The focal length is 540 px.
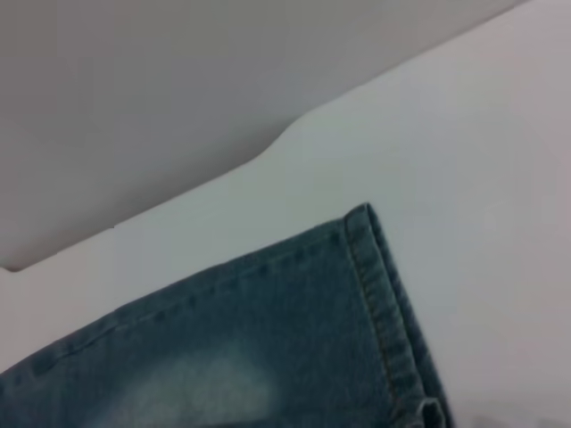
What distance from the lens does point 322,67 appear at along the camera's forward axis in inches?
15.91

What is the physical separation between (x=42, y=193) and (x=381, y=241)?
34.5 centimetres

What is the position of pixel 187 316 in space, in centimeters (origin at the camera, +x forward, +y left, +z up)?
(38.4, 7.4, -7.2)

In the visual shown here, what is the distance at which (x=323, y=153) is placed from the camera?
39.7cm

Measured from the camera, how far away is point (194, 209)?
0.450 meters

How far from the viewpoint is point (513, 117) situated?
32.1cm

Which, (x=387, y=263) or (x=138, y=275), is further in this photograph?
(x=138, y=275)

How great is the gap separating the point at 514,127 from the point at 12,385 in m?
0.428

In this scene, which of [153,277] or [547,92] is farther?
[153,277]

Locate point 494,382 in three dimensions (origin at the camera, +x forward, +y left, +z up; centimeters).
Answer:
(25.0, -9.3, -7.7)

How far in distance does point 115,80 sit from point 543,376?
1.125 ft

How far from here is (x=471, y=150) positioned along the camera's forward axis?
0.325m

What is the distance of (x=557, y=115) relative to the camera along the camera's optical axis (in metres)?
0.306

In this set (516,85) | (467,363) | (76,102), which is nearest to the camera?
(467,363)

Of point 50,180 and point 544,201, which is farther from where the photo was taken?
point 50,180

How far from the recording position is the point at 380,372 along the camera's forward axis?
28.3 cm

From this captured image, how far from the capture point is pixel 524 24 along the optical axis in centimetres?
35.2

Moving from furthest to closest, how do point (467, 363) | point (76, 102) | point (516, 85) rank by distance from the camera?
1. point (76, 102)
2. point (516, 85)
3. point (467, 363)

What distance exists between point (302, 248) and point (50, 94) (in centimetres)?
23.0

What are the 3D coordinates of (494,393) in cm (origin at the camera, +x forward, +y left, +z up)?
(24.8, -9.2, -8.1)

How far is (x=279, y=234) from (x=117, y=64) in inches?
6.76

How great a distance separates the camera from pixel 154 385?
36.7 centimetres

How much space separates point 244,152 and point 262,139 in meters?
0.023
